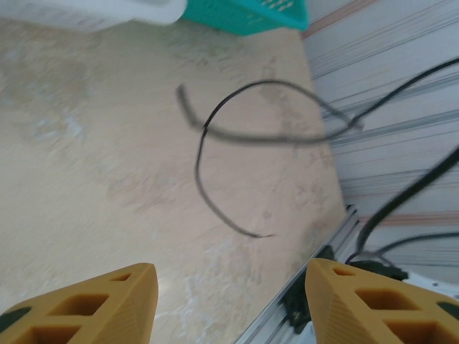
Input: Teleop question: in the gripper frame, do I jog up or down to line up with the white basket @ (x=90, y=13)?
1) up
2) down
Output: 1
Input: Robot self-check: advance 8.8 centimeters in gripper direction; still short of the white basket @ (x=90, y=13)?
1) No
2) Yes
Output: 2
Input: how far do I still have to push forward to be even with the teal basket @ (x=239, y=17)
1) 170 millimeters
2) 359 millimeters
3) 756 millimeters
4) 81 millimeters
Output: 2
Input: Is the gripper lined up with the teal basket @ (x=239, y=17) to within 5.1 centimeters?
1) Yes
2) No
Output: 2
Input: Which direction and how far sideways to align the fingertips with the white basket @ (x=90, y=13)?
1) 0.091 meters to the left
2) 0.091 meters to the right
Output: 1
